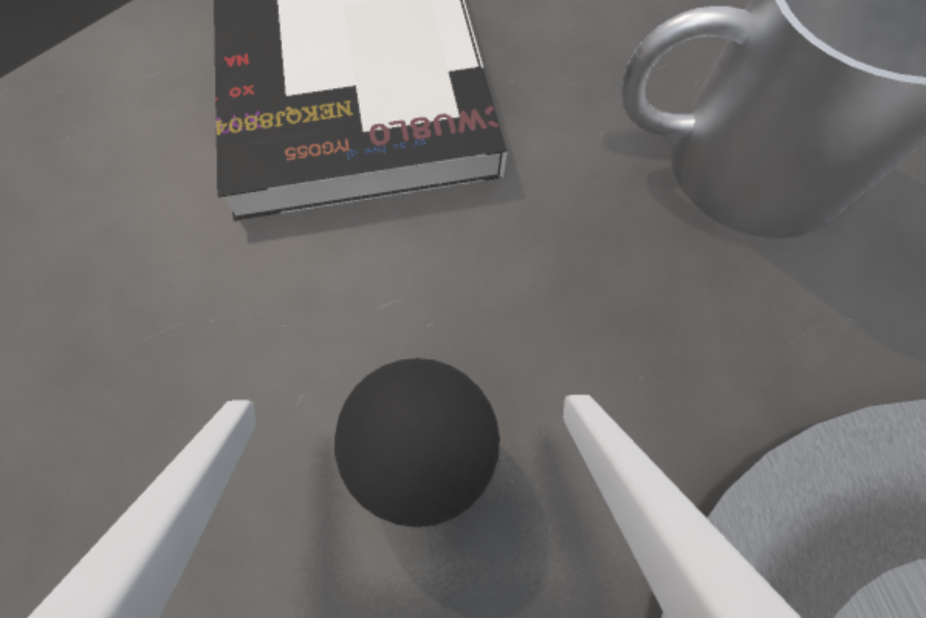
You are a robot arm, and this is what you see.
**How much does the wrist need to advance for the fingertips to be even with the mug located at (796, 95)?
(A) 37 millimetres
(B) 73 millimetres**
(B) 73 millimetres

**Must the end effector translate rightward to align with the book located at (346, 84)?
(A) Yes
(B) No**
(B) No

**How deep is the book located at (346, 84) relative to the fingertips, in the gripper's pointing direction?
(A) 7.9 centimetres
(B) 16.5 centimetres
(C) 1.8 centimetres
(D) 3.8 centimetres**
(B) 16.5 centimetres

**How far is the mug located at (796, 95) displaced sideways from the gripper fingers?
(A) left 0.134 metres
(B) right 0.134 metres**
(B) right 0.134 metres

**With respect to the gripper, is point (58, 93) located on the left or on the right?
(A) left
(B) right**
(A) left

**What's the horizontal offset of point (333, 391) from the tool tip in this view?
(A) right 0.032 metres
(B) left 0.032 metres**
(B) left 0.032 metres

